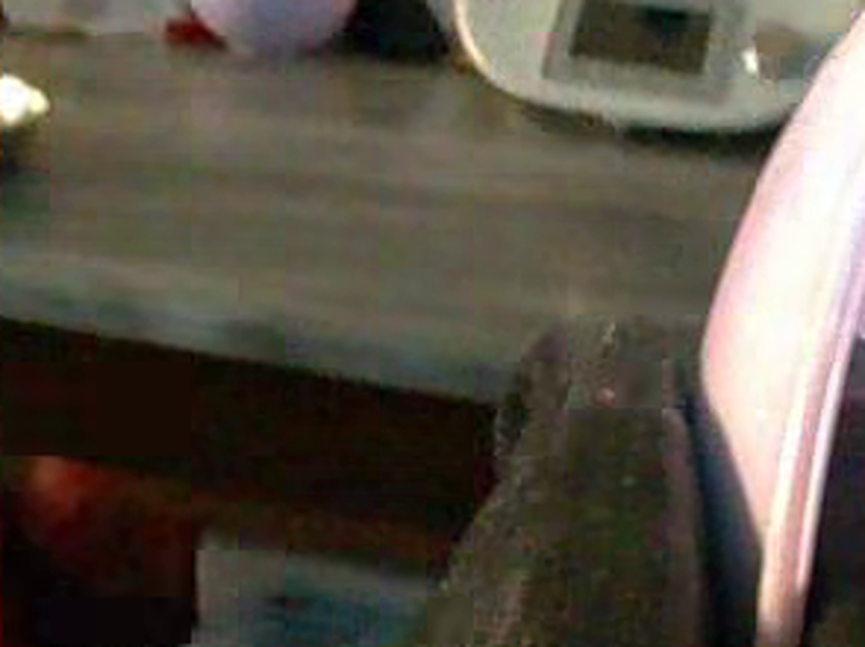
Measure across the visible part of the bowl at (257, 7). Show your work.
Real size ≈ 12.2 cm
Edges: (192, 7), (354, 7)
Size in the image = 354 − 192 = 162 px
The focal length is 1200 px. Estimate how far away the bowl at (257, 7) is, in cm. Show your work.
Depth = focal length × real size / size in the image = 1200 × 12.2 / 162 = 90.4 cm
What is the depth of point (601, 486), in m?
0.067
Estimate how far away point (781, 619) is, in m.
0.064
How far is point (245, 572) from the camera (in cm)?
102.5
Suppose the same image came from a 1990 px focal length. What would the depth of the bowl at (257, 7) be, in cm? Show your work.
Depth = focal length × real size / size in the image = 1990 × 12.2 / 162 = 149.9 cm
